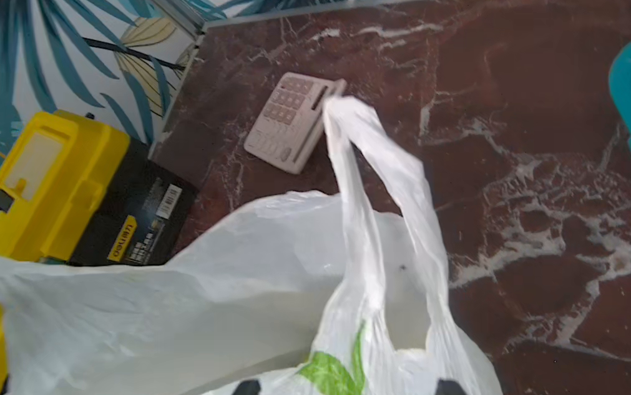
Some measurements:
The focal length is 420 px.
**Which one's further back, the point at (155, 69) or the point at (248, 159)?
[A] the point at (155, 69) [B] the point at (248, 159)**
A

**Compared with the point at (495, 340), is the point at (63, 119) closer to the camera?
[A] No [B] Yes**
A

**Compare the point at (280, 137) with the point at (499, 129): which one is closer to the camera?
[A] the point at (280, 137) [B] the point at (499, 129)**
B

**Give an estimate of the distance between the point at (248, 159) and the point at (499, 129).
[A] 0.332 m [B] 0.201 m**
A

**The point at (450, 91) — depth?
[A] 0.448 m [B] 0.962 m**
A

**how far is the point at (280, 137) from the point at (155, 69) in real life
[A] 0.808 m [B] 0.394 m**
B

**Let me check the distance from the point at (63, 119) to the point at (495, 340).
[A] 0.512 m [B] 2.272 m [C] 4.786 m [D] 1.079 m**
A

